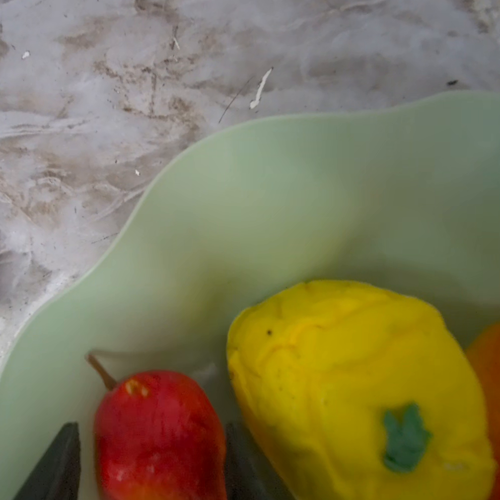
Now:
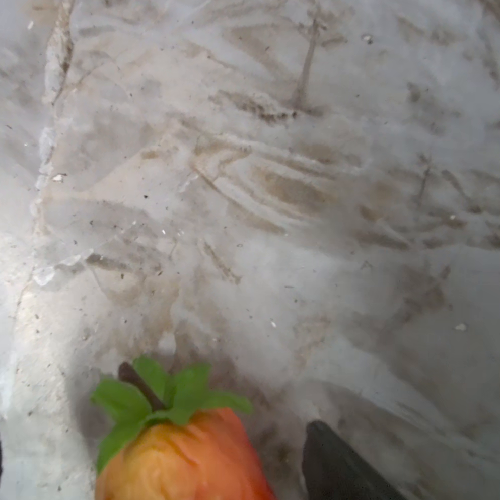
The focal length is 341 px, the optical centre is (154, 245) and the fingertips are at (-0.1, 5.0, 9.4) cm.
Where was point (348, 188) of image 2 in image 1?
out of view
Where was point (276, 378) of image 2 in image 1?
out of view
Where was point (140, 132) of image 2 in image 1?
out of view
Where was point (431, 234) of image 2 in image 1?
out of view
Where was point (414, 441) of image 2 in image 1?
[33, 144]
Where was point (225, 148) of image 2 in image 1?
out of view
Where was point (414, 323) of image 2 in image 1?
out of view
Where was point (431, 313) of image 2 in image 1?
[4, 58]
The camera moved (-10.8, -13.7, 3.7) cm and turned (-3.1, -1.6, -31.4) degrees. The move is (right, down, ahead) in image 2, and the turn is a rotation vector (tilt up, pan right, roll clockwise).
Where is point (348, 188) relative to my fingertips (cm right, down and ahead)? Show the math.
In image 1: out of view, so can't triangulate
Depth by eye ~ 12.4 cm
Right of the camera = (x - centre x) * depth / focal length = (348 - 154) * 12.4 / 341 = 7.1 cm
Down from the camera = (y - centre y) * depth / focal length = (188 - 245) * 12.4 / 341 = -2.1 cm
Offset = (right, down, depth) - fingertips = (7.1, -2.1, 12.4) - (-0.1, 5.0, 9.4) = (7.2, -7.1, 3.0) cm
Between the fingers? no
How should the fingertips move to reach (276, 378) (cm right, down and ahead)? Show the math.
In image 1: out of view, so can't triangulate
Depth by eye ~ 12.2 cm
Right of the camera ~ 4.4 cm
Down from the camera ~ 4.5 cm
Offset = (right, down, depth) - fingertips = (4.4, 4.5, 12.2) - (-0.1, 5.0, 9.4) = (4.5, -0.5, 2.8) cm
Between the fingers? no
